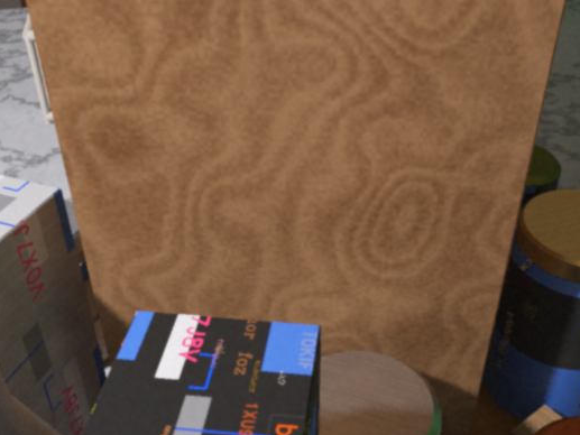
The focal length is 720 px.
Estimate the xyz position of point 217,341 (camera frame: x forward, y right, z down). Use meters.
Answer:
(0.236, -0.024, 0.041)

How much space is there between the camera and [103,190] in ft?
1.033

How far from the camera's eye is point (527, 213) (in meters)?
0.407

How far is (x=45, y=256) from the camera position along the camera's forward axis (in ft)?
1.146

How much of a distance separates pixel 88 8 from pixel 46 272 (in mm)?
140

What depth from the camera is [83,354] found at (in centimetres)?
39.9

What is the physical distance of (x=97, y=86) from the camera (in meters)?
0.287

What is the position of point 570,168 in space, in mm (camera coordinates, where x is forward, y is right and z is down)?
(702, 279, -49)

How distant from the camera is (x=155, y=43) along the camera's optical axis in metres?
0.276

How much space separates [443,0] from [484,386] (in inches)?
11.65

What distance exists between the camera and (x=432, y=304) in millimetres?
354

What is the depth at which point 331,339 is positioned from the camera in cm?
36.8

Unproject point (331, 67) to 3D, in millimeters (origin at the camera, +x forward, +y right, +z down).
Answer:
(281, 16, -58)

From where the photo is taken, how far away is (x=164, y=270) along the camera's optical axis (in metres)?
0.341
